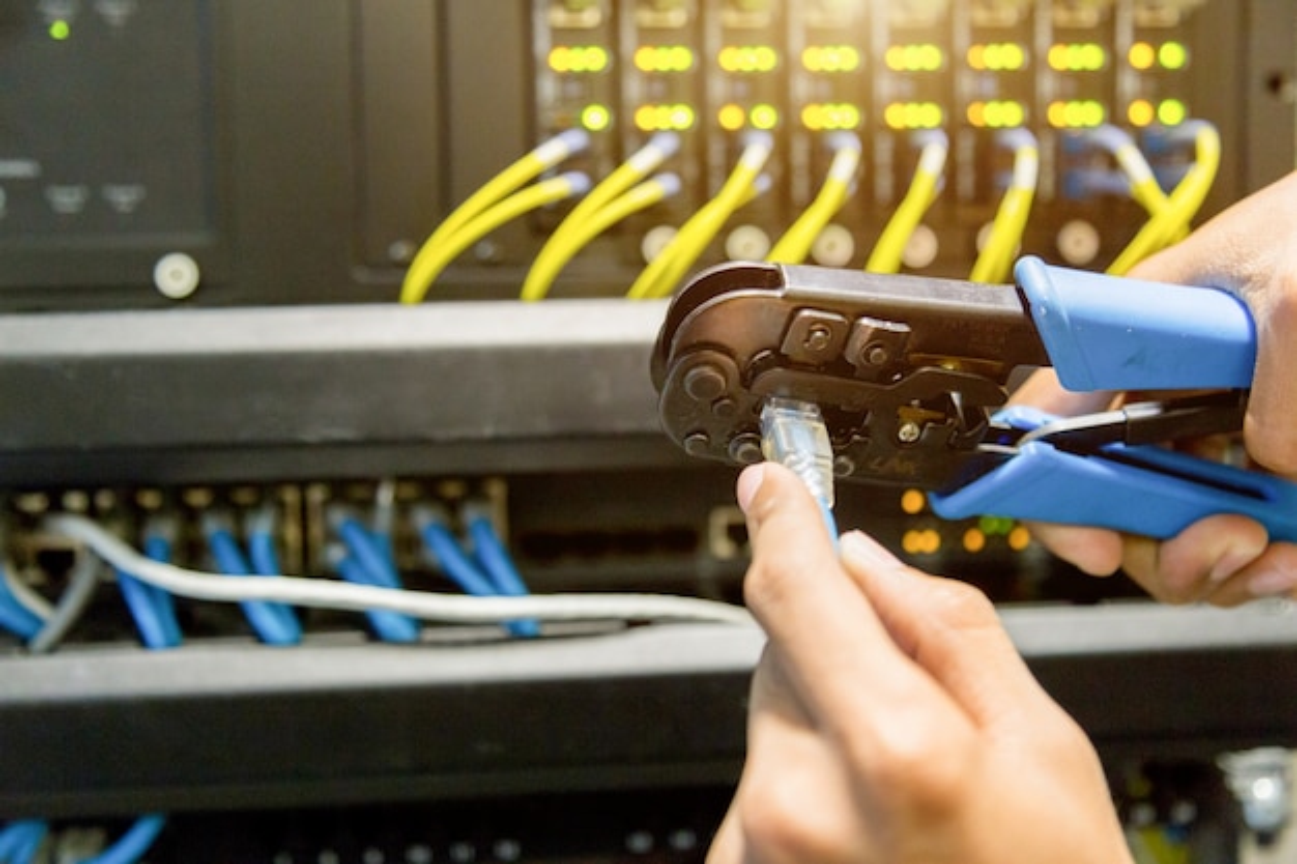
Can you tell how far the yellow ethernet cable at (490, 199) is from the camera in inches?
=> Estimated at 18.5 inches.
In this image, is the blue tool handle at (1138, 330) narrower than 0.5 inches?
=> No.
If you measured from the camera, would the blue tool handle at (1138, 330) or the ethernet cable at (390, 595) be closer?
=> The nearer one is the blue tool handle.
